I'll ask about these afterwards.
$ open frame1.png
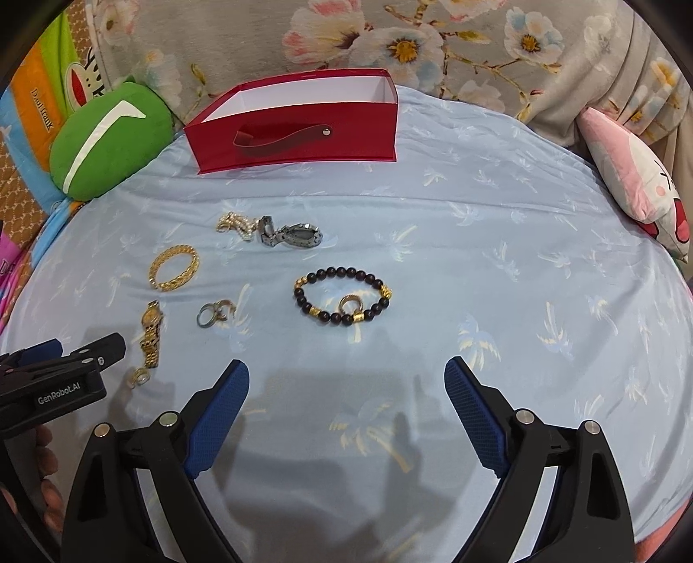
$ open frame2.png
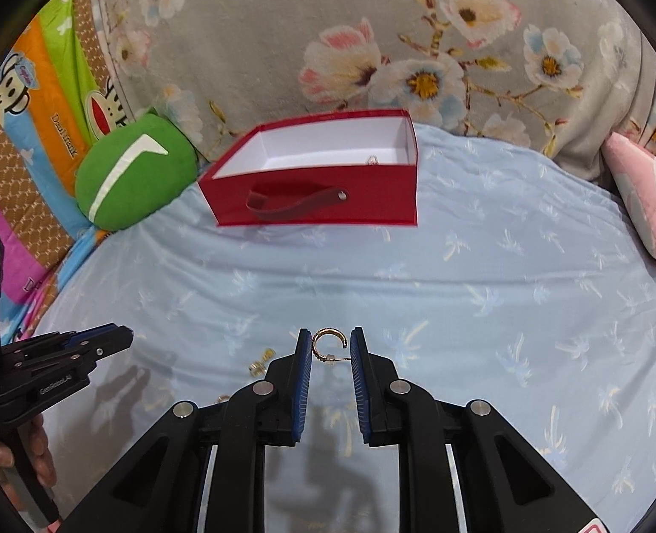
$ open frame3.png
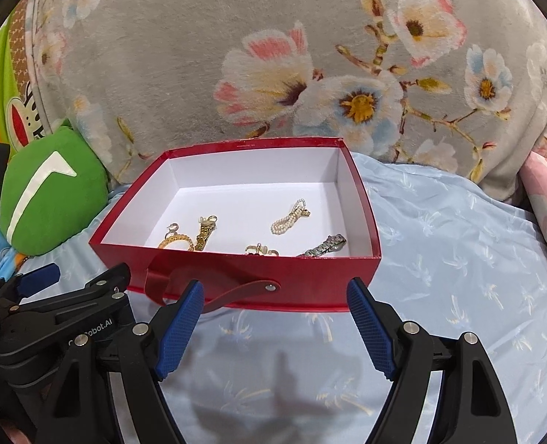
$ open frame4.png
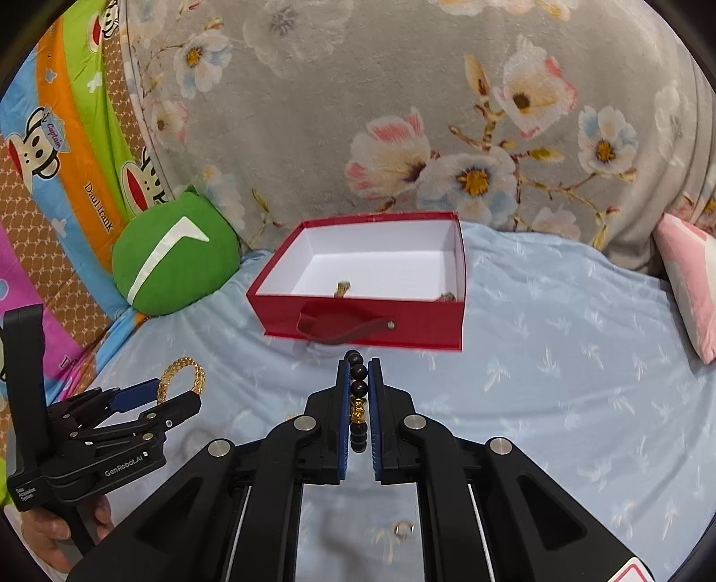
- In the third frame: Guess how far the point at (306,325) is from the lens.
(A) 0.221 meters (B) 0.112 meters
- (A)
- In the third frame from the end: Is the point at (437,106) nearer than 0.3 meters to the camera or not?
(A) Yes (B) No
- (B)
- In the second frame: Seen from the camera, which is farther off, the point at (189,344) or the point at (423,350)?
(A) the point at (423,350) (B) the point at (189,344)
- (B)
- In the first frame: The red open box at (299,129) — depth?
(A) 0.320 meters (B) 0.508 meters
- (A)
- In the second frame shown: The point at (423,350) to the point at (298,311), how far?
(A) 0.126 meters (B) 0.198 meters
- (A)
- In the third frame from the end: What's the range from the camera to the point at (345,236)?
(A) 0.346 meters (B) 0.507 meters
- (A)
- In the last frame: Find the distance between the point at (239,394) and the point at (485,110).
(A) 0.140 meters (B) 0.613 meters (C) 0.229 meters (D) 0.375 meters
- (B)
